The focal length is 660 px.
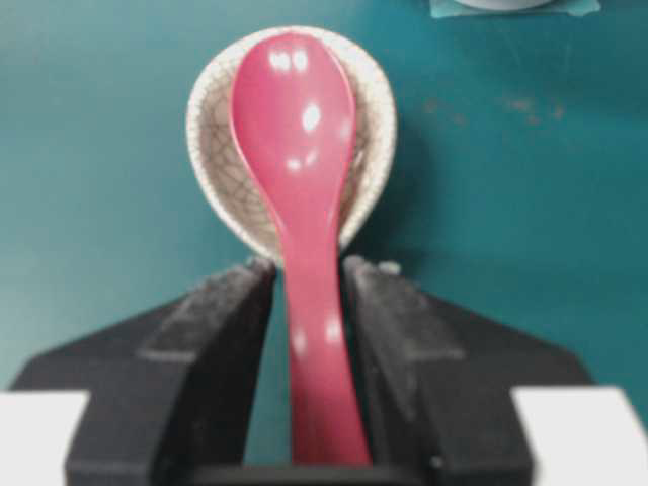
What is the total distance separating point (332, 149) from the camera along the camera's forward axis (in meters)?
0.194

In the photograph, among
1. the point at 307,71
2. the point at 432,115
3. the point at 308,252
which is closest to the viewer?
the point at 308,252

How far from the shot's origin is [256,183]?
0.627 ft

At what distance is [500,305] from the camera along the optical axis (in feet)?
0.632

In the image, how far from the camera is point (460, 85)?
0.239 metres

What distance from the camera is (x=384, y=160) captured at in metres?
0.188

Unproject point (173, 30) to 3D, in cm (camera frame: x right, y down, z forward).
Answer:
(-5.7, -8.7, 25.9)

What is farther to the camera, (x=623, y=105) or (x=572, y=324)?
(x=623, y=105)

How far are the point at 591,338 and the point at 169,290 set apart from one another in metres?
0.123

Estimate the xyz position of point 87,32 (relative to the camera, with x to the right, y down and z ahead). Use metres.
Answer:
(-0.092, -0.087, 0.259)

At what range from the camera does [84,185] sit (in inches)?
8.66

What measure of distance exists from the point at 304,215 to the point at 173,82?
0.094 meters

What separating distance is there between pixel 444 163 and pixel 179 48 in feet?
0.370

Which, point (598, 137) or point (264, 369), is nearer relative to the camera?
point (264, 369)

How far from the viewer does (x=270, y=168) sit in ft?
0.635

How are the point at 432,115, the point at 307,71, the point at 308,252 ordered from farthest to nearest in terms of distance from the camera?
the point at 432,115, the point at 307,71, the point at 308,252

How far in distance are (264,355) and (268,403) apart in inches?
0.55

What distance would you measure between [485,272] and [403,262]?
0.97 inches

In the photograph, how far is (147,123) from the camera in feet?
0.768

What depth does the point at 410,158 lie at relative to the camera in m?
0.222

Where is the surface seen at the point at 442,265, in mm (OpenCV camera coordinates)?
(37, 4, 200)

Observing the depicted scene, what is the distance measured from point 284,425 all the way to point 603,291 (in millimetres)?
101

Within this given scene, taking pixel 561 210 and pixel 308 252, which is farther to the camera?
pixel 561 210
